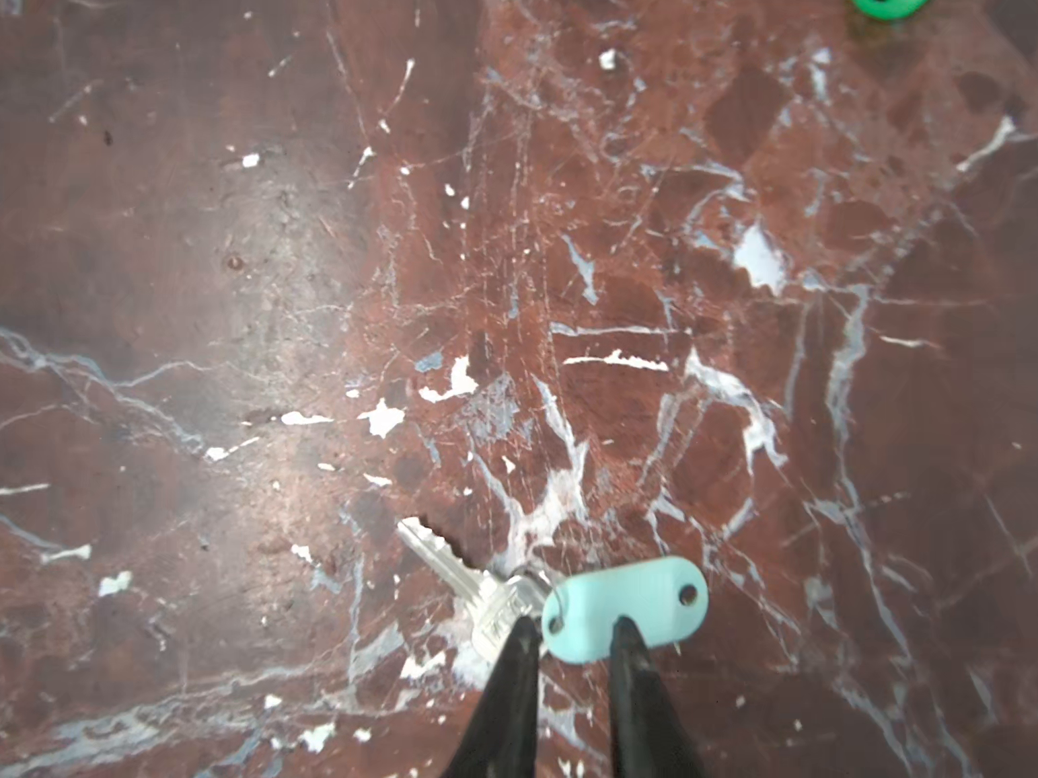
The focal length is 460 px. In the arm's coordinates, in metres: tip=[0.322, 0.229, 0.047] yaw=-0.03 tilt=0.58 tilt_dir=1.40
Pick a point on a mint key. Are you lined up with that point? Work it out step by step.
Mint key: at (644, 594)
Going straight down, the gripper lands at: (551, 578)
Gap right in the image ≈ 0.026 m
Gap up in the image ≈ -0.004 m
Image right, in the arm's axes = (cos(yaw), sin(yaw)) = (cos(-0.03), sin(-0.03)) = (1.000, -0.030)
Image up, in the arm's axes = (-sin(yaw), cos(yaw)) = (0.030, 1.000)
Move = gap right × image right + gap up × image up = 0.026 × (1.000, -0.030) + (-0.004) × (0.030, 1.000) = (0.026, -0.005) m
Goal = tip + move = (0.322, 0.229) + (0.026, -0.005) = (0.348, 0.224) m
Length of the move = √(0.026² + (-0.005)²) = 0.026 m
Lined up (within 0.02 m)? 0.026 ≥ 0.02, so no
